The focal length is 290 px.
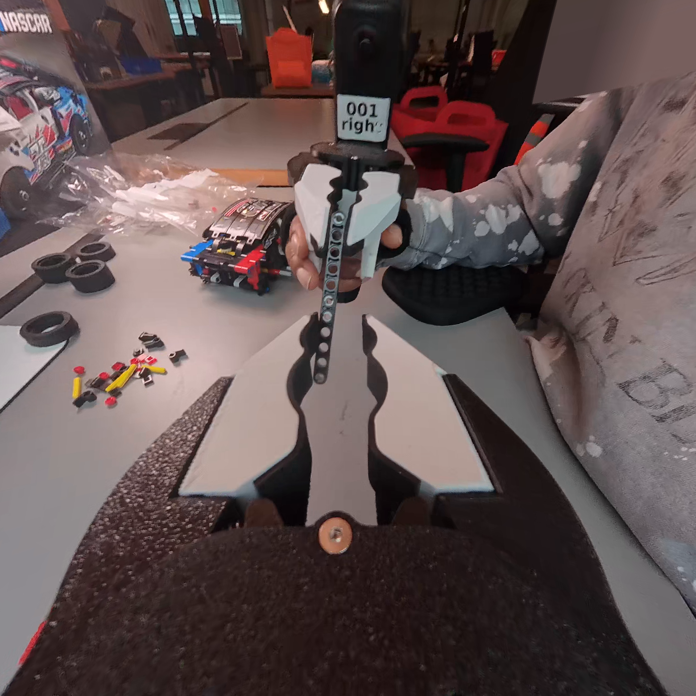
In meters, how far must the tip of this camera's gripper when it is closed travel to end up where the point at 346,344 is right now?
0.153

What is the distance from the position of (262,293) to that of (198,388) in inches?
5.63

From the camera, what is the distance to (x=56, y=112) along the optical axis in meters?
0.452

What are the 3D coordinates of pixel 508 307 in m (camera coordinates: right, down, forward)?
(0.201, -0.051, 0.366)

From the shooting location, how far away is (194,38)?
358.9cm

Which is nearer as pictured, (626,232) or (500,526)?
(500,526)

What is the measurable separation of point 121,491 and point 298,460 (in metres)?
0.038

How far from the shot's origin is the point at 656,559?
174 millimetres

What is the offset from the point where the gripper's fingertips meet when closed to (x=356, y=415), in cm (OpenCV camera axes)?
(0.8, 7.1, 9.5)

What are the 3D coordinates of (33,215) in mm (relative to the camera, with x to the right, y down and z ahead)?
(-483, -203, 449)

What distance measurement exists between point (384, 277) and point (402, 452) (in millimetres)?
324

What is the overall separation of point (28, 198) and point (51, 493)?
1.599ft

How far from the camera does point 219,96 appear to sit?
3.992m

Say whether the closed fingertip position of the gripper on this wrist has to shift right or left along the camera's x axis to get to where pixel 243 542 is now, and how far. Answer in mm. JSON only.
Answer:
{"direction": "left", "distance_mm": 18}

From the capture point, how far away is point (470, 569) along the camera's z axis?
47 mm

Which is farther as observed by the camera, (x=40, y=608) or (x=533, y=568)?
(x=40, y=608)

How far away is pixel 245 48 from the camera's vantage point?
14.377ft

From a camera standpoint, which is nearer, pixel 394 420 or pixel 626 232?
pixel 394 420

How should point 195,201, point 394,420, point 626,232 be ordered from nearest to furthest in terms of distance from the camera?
point 394,420 → point 626,232 → point 195,201

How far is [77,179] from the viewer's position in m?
0.474

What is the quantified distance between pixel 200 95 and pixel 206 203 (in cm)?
456.6

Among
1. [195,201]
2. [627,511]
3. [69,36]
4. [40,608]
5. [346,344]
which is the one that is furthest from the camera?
[69,36]

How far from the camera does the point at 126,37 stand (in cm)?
250.1

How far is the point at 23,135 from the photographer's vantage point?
16.48 inches

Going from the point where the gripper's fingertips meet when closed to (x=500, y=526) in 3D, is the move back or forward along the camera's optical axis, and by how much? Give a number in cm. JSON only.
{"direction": "back", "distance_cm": 9.6}

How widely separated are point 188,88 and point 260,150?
4086 millimetres

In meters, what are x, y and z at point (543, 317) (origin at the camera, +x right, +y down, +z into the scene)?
(0.206, -0.032, 0.308)
